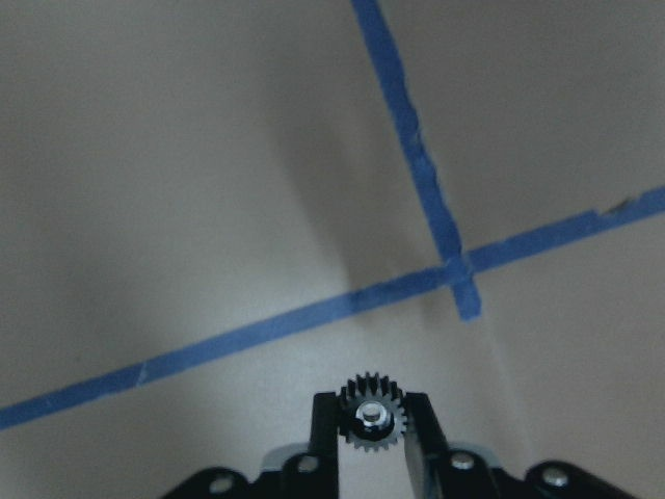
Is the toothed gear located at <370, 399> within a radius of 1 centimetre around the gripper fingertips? No
